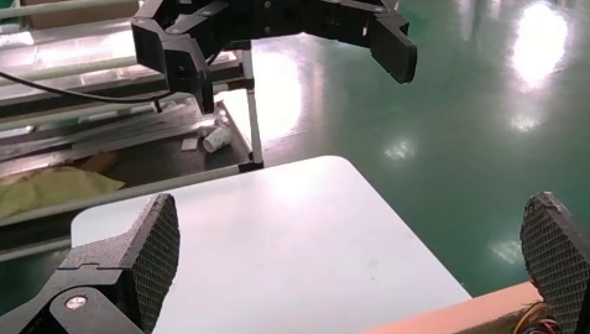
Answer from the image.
Operator: Tell me the distance from the viewpoint to the spot at pixel (494, 90). Report lengths in metres.
Robot: Depth: 3.01 m.
Operator: What distance separates the spot at pixel (396, 110) from the camera (metres)?
Robot: Close to 2.84 m.
Operator: Measure the straight-line distance from the spot at pixel (517, 40) to the spot at pixel (389, 94). Report lengths in metres.
Robot: Roughly 1.28 m.
